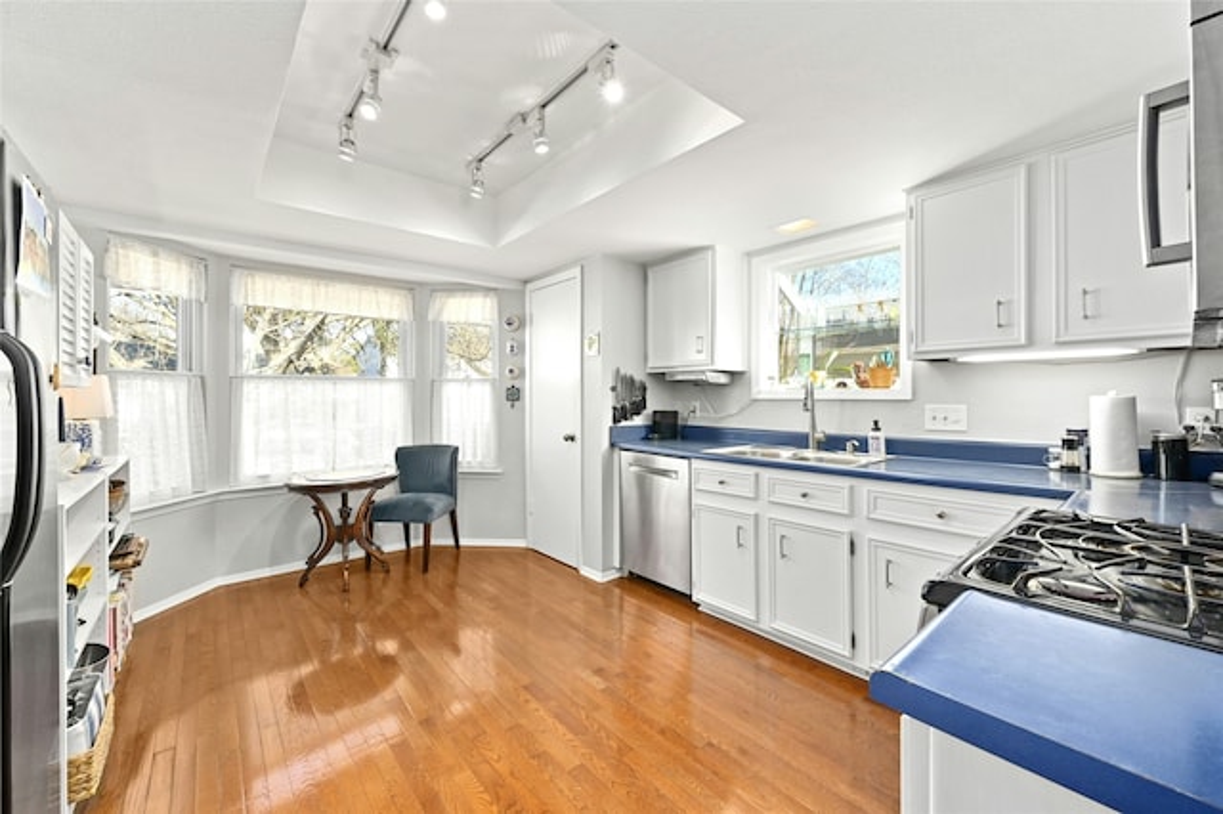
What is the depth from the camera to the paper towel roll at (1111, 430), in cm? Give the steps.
Edges: (1112, 392), (1115, 478)
Real size across the line of sight ~ 32.9 cm
Size in pixels = sqrt((1115 - 1112)**2 + (478 - 392)**2) = 86 px
Focal length ~ 540 px
Depth = focal length * real size / size in pixels = 540 * 32.9 / 86 = 206.6 cm
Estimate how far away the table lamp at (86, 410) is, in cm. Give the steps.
Edges: (79, 383), (93, 456)
Real size across the line of sight ~ 32.8 cm
Size in pixels = sqrt((93 - 79)**2 + (456 - 383)**2) = 74 px
Depth = focal length * real size / size in pixels = 540 * 32.8 / 74 = 239.4 cm
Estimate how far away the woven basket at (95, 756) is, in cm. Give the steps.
Edges: (109, 694), (81, 803)
Real size across the line of sight ~ 32.7 cm
Size in pixels = sqrt((109 - 81)**2 + (803 - 694)**2) = 113 px
Depth = focal length * real size / size in pixels = 540 * 32.7 / 113 = 156.3 cm
